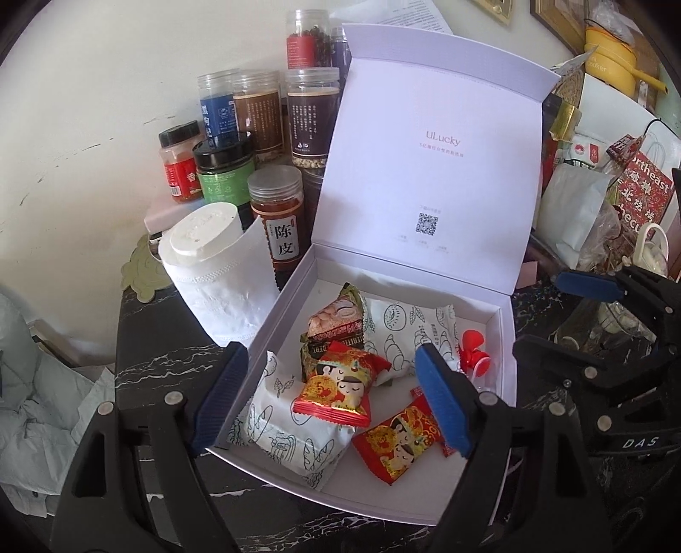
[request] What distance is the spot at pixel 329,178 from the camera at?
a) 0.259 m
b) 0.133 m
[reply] a
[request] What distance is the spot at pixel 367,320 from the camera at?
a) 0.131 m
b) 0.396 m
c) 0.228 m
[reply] c
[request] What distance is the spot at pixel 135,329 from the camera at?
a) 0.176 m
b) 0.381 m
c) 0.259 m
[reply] c
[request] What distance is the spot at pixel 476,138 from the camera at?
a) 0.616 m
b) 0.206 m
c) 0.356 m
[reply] b
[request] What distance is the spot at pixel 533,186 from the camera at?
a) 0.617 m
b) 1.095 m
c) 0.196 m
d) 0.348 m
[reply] c
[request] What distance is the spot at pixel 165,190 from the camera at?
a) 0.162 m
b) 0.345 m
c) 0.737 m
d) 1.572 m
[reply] b
